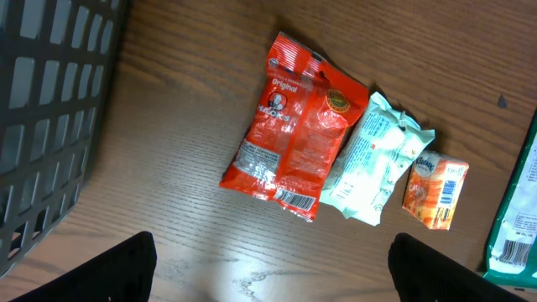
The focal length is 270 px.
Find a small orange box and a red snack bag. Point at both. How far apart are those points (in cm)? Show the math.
Small orange box: pixel (435, 193), depth ≈ 27.5 cm
Red snack bag: pixel (293, 126), depth ≈ 26.4 cm
Difference in the image plane ≈ 16.0 cm
Depth difference = 27.5 - 26.4 = 1.1 cm
Straight-line distance = √(difference in the image plane² + depth difference²) = √(16.0² + 1.1²) = 16.0 cm
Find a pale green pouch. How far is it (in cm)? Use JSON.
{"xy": [378, 171], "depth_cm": 28.6}
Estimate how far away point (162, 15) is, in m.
0.263
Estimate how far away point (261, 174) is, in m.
0.272
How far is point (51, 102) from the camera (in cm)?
16.6
